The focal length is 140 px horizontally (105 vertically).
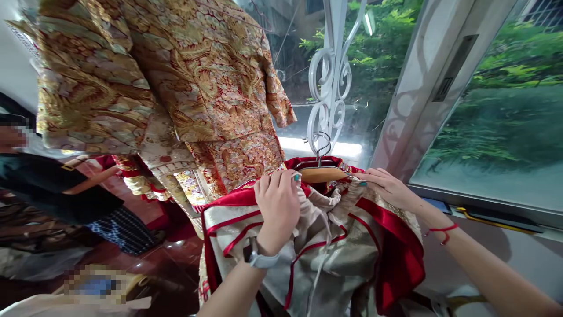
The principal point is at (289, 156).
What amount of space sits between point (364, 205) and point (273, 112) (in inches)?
21.66

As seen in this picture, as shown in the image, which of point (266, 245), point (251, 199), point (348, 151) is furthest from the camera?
point (348, 151)

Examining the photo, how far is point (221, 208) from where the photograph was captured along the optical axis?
9.95 inches

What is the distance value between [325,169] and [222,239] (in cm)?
24.7

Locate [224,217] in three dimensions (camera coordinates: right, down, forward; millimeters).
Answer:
(-112, 139, 243)

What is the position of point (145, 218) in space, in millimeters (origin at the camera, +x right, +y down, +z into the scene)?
(-1664, 942, 1622)

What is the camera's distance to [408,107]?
0.458 metres

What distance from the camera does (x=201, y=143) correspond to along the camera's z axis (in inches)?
16.23

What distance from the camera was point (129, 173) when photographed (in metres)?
0.491

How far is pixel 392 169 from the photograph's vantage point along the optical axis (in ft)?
2.010

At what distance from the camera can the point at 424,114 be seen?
44.9 cm

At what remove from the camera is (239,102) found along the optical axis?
17.30 inches

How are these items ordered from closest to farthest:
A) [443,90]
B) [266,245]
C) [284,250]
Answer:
1. [266,245]
2. [284,250]
3. [443,90]

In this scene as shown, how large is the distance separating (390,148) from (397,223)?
0.413 metres

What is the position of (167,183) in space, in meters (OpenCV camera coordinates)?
(-0.487, 0.142, 0.561)

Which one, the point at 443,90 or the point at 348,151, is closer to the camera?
the point at 443,90

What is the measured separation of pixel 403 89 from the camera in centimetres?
43.8

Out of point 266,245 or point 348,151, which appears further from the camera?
point 348,151

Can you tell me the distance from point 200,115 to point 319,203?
408mm

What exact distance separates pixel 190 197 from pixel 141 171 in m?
0.219

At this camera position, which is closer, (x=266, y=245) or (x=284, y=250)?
(x=266, y=245)

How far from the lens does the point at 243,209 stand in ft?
0.848

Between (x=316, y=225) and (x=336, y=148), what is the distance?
0.901m
